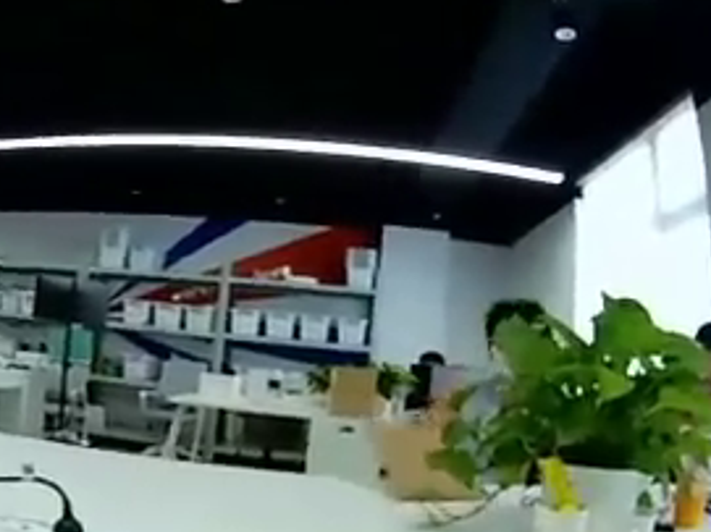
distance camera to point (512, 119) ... 3.56 metres
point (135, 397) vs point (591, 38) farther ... Point (135, 397)
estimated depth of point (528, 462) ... 0.74 metres
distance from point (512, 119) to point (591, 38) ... 1.04 metres
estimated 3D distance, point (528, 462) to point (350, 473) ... 2.15 metres
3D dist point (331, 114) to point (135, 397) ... 2.94 metres
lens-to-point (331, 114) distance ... 3.69 metres
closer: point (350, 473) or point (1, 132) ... Point (350, 473)
